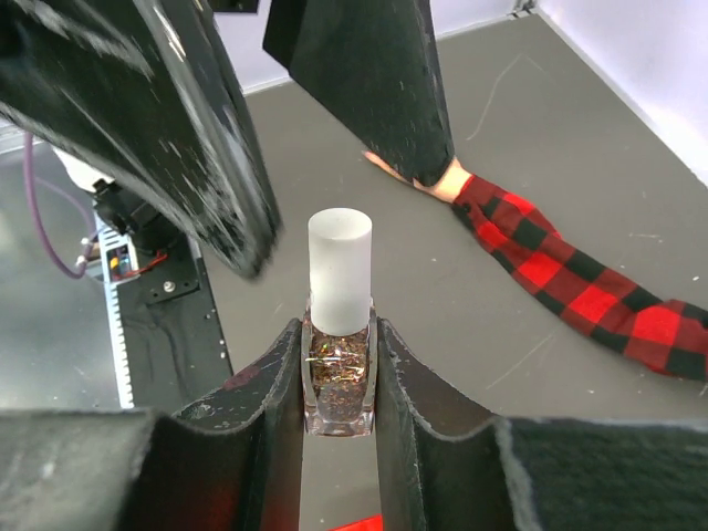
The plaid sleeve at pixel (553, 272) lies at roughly 53.4 centimetres from the camera.
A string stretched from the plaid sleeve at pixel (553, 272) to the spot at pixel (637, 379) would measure 15.2 centimetres.
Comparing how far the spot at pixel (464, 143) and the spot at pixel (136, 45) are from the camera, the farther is the spot at pixel (464, 143).
